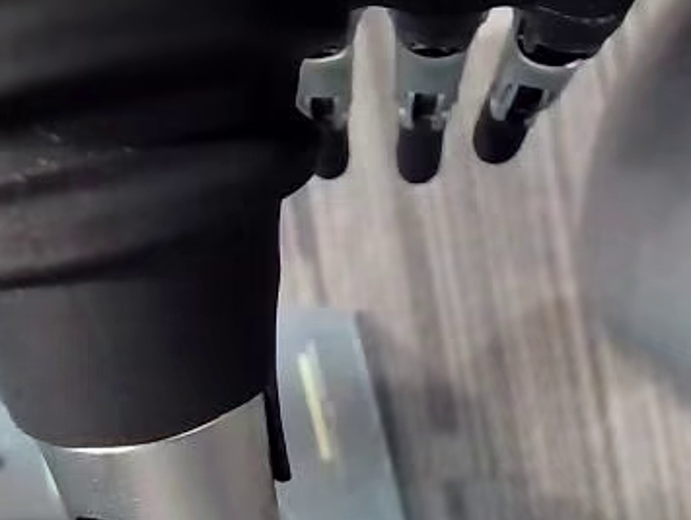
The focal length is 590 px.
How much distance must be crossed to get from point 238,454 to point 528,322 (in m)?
0.534

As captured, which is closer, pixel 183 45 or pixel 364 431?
pixel 183 45

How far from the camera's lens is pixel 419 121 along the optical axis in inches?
6.55

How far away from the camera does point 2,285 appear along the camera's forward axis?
0.179ft

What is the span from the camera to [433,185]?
628mm

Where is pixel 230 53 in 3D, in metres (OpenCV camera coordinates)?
(-0.010, -0.018, 0.054)

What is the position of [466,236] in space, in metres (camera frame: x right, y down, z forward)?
(0.124, -0.023, 0.605)

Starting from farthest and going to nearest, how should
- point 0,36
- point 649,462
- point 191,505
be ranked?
1. point 649,462
2. point 191,505
3. point 0,36

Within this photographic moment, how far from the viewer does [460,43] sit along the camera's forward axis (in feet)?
0.429

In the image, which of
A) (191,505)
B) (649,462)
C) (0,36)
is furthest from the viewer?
(649,462)

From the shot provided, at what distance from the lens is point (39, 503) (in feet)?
0.832

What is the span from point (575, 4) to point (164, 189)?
0.264 ft

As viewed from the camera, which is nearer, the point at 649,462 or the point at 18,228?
the point at 18,228

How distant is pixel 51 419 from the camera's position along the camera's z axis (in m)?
0.061

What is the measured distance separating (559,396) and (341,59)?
0.488 metres

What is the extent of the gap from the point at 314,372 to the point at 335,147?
1.091 feet

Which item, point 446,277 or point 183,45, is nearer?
point 183,45

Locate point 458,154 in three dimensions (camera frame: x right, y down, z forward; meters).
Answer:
(0.117, -0.107, 0.620)

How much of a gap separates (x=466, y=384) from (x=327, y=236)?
0.746ft

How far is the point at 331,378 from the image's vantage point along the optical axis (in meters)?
0.493

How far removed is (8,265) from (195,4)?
2.8 cm

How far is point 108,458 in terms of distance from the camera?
62mm

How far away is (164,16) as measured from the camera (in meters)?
0.049
